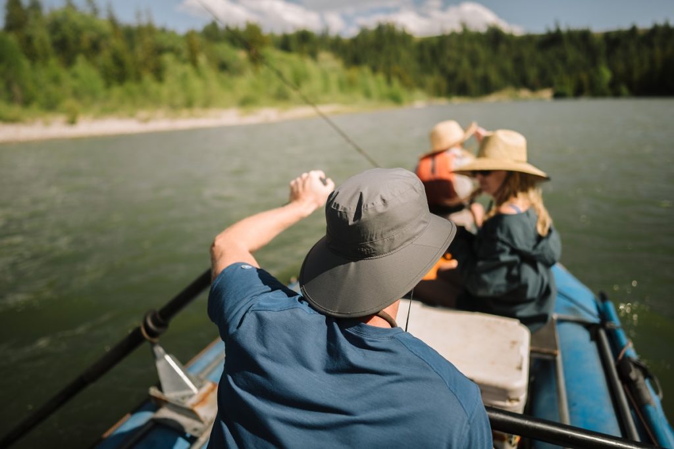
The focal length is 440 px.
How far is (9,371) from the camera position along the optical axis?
491cm

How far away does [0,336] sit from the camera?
5.58 meters

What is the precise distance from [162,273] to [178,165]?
1191 cm

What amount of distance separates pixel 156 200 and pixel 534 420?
486 inches

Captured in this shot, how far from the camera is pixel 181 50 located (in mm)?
67375

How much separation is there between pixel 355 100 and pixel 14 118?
43216 millimetres

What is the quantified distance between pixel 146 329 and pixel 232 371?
1.28m

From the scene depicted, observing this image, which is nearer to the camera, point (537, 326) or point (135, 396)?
point (537, 326)

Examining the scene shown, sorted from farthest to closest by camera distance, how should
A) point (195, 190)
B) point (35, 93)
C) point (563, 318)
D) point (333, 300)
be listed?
point (35, 93), point (195, 190), point (563, 318), point (333, 300)

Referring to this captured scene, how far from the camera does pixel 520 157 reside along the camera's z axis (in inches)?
110

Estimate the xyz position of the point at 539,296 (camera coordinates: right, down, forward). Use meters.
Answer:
(1.17, 0.42, 2.53)

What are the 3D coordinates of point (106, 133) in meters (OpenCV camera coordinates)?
(-18.21, -7.17, 34.53)

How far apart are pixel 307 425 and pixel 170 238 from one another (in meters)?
8.68

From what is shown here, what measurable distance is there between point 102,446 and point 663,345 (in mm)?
5239

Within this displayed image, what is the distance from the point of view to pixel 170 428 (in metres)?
2.36

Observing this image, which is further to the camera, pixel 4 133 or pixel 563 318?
pixel 4 133

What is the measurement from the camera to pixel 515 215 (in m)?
2.37

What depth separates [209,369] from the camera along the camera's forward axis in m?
3.01

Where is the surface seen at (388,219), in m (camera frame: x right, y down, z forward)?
(0.13, -0.01, 1.13)

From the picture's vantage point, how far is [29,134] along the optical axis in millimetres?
32188

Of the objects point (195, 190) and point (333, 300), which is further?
point (195, 190)

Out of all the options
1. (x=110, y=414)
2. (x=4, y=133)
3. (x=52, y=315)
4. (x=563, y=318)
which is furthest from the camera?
(x=4, y=133)

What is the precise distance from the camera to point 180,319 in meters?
5.63
